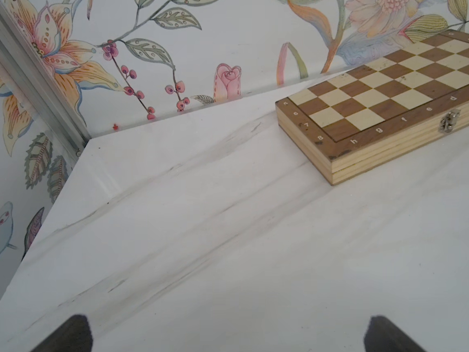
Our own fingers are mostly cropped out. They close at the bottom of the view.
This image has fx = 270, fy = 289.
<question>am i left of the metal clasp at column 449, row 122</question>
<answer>Yes</answer>
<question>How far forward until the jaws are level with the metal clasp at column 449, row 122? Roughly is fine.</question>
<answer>About 18 centimetres</answer>
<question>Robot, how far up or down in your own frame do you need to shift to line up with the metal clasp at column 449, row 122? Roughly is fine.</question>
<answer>Up 2 centimetres</answer>
